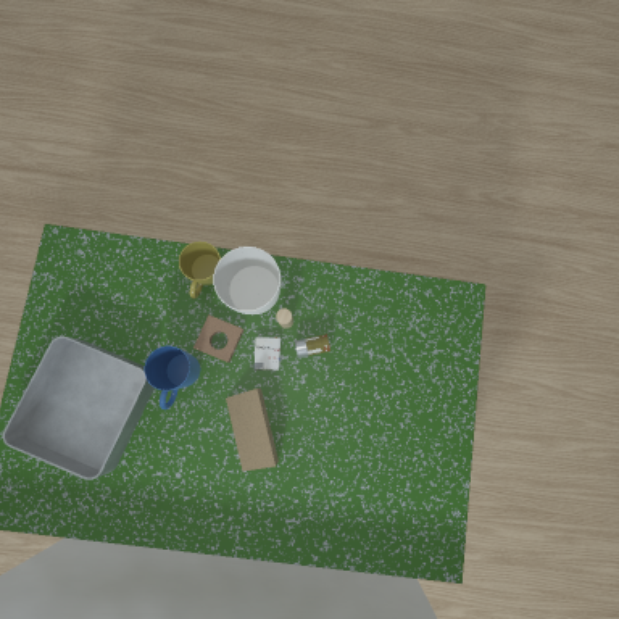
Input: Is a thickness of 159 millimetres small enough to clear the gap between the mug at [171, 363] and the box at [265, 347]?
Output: no
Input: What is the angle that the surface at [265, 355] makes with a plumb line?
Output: 90 degrees
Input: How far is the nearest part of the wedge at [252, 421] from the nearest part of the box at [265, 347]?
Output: 34 millimetres
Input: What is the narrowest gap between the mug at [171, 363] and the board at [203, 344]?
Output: 12 millimetres
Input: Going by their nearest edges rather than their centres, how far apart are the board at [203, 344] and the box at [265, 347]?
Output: 27 millimetres
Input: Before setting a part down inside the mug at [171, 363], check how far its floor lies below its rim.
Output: 96 millimetres
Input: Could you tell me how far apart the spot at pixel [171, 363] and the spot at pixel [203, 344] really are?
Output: 72 millimetres
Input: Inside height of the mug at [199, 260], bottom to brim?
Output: 61 millimetres
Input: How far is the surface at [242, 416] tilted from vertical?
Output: 48 degrees
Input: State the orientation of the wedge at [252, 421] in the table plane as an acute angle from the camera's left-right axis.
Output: 76 degrees
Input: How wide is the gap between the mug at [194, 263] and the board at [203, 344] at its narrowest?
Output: 38 millimetres
